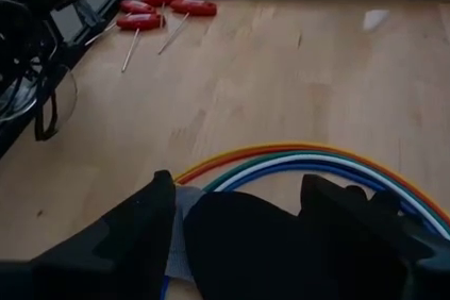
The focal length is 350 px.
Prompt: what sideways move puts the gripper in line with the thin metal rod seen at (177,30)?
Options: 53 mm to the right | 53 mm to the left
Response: 53 mm to the left

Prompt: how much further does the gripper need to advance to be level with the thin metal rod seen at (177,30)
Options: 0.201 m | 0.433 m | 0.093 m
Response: 0.433 m

